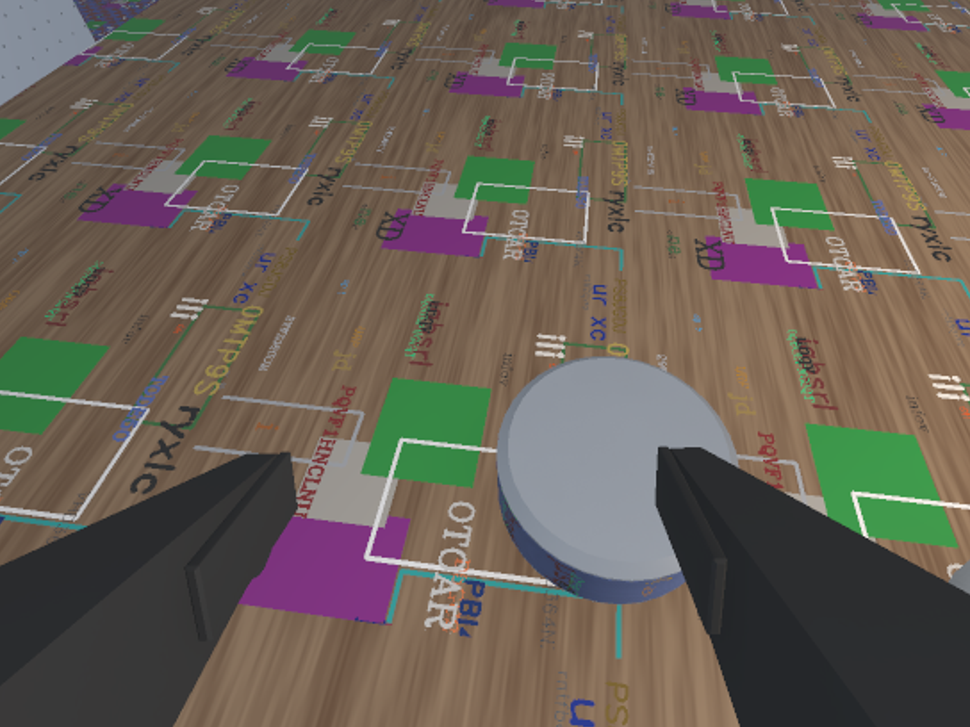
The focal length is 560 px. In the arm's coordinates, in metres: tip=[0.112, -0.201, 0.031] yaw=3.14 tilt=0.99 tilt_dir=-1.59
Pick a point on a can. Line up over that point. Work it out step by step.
Can: pixel (600, 474)
Spot straight below the gripper: (490, 612)
Error right in the picture ≈ 0.036 m
Error up in the picture ≈ 0.033 m
Picture right, in the arm's axes = (cos(yaw), sin(yaw)) = (cos(3.14), sin(3.14)) = (-1.000, 0.002)
Picture up, in the arm's axes = (-sin(yaw), cos(yaw)) = (-0.002, -1.000)
Move = error right × picture right + error up × picture up = 0.036 × (-1.000, 0.002) + 0.033 × (-0.002, -1.000) = (-0.036, -0.033) m
Target = tip + move = (0.112, -0.201) + (-0.036, -0.033) = (0.076, -0.234) m
Distance to move = √((-0.036)² + (-0.033)²) = 0.049 m
Lined up before moving (within 0.02 m)? 0.049 ≥ 0.02, so no
